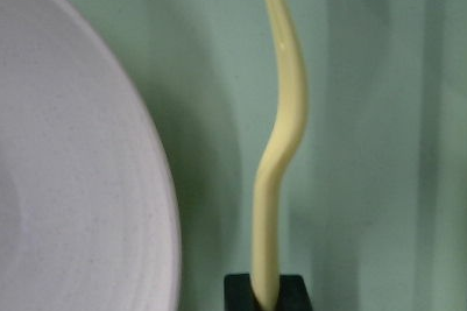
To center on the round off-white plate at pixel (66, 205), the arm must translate left.
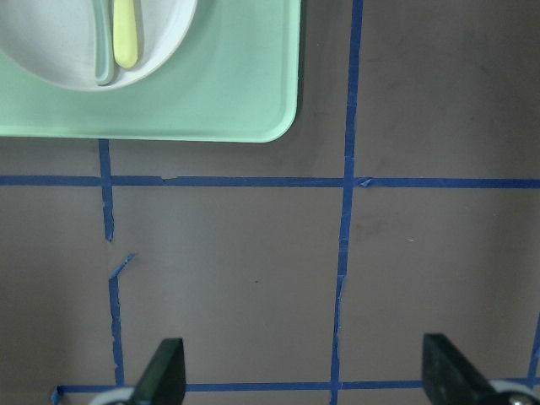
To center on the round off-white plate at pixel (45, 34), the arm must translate left.
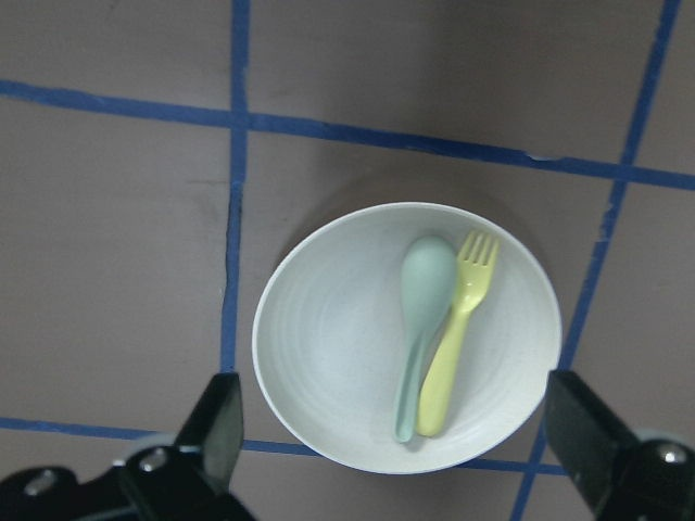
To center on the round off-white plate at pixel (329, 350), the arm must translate left.
